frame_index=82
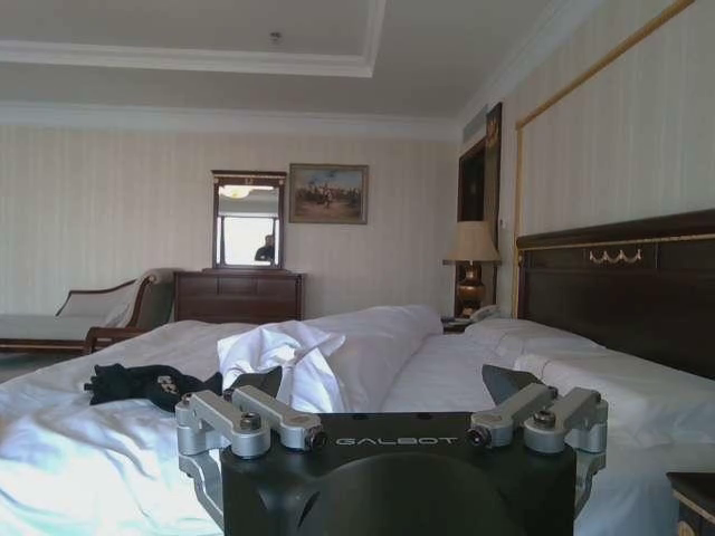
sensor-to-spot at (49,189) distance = 4.22 m.
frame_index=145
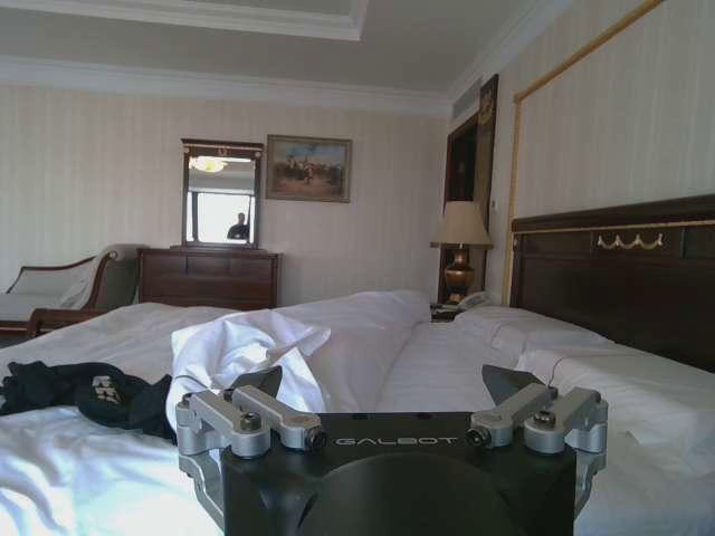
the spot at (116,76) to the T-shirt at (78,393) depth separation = 2.98 m.
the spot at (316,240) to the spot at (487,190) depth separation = 1.01 m.
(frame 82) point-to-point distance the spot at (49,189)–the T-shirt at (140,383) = 4.04 m.
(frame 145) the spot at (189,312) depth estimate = 2.06 m.
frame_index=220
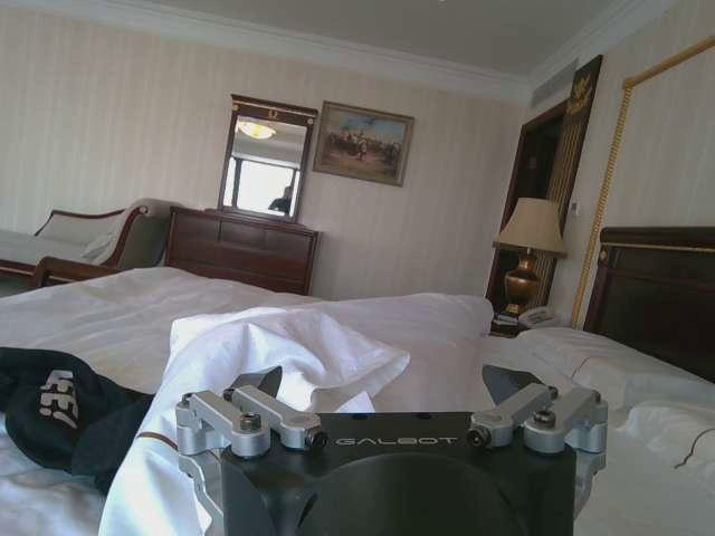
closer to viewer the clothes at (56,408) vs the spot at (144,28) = The clothes at (56,408).
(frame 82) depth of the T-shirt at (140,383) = 1.16 m.
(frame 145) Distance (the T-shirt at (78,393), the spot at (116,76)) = 3.90 m.
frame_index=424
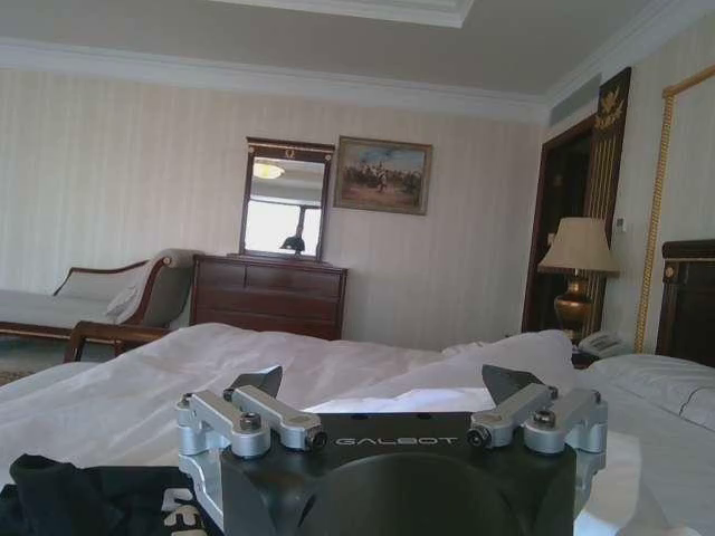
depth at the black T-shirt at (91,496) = 0.48 m.
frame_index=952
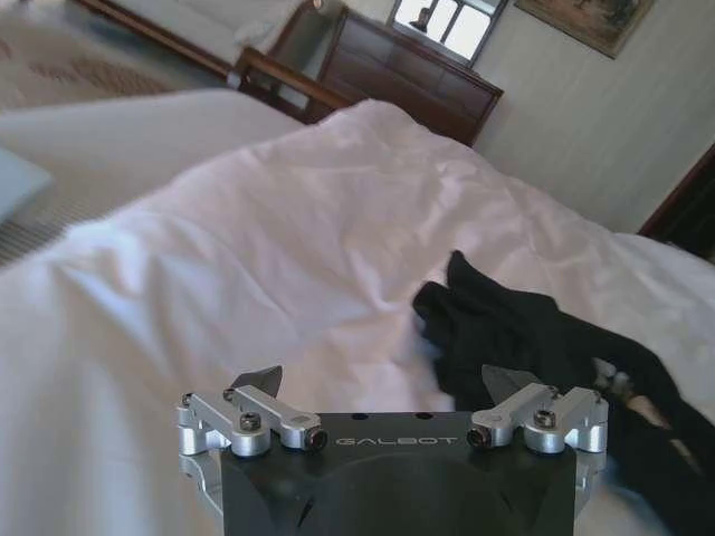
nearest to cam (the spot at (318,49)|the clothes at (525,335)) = The clothes at (525,335).
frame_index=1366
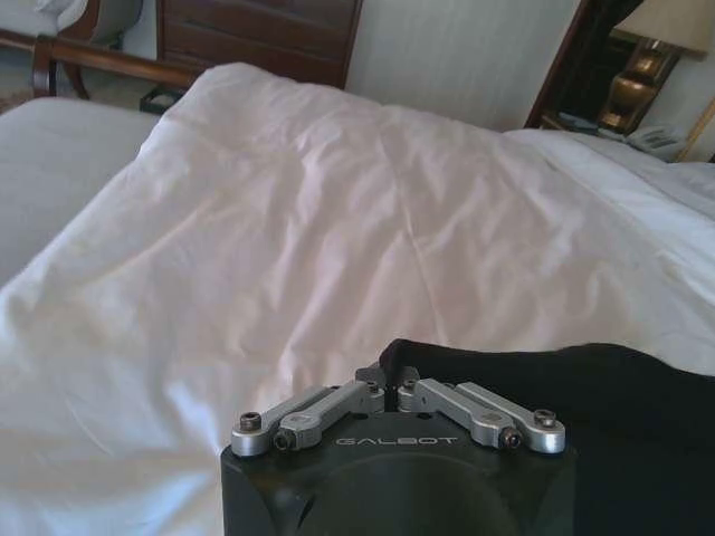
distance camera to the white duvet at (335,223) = 0.71 m.
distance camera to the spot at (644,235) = 1.04 m.
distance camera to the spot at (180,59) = 2.58 m.
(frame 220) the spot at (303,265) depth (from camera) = 3.38 m.
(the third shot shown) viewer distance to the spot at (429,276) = 3.86 m.
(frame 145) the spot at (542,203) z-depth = 2.38 m.
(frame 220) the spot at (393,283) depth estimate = 3.87 m.
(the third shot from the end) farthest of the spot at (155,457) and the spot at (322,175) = The spot at (322,175).
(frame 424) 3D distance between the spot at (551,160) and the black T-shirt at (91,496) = 3.71 m.
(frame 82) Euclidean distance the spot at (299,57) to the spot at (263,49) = 0.28 m.
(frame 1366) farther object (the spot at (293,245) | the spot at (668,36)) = The spot at (668,36).
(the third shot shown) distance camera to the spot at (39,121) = 3.63 m.
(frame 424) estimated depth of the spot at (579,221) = 2.43 m.
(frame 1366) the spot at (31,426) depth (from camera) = 0.31 m.
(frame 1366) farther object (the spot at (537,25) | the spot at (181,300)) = The spot at (537,25).
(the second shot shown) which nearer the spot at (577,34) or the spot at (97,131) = The spot at (577,34).
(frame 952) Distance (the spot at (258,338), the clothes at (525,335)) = 0.19 m.
